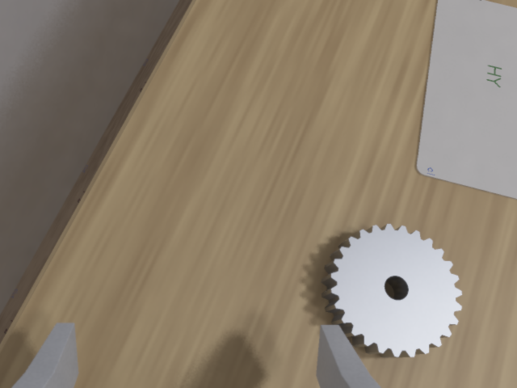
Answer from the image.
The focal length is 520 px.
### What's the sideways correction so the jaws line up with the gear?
Probably 6.8 centimeters right.

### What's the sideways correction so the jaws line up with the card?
Probably 11.0 centimeters right.

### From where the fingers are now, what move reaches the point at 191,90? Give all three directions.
About 0.2 centimeters left, 6.2 centimeters up and 7.7 centimeters forward.

